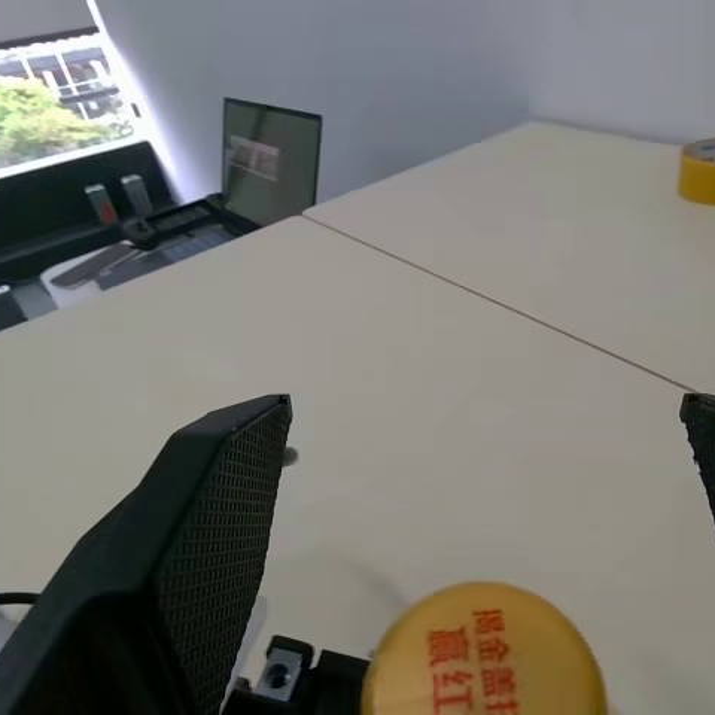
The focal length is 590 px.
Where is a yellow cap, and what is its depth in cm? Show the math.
Pixel: (487, 648)
Opposite edges: (379, 648), (589, 648)
Apparent span = 589 - 379 = 210 px
True span: about 3.8 cm
Depth = focal length * true span / apparent span = 590 * 3.8 / 210 = 10.7 cm
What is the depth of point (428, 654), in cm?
10.3
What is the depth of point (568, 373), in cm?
36.6
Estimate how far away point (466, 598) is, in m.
0.11
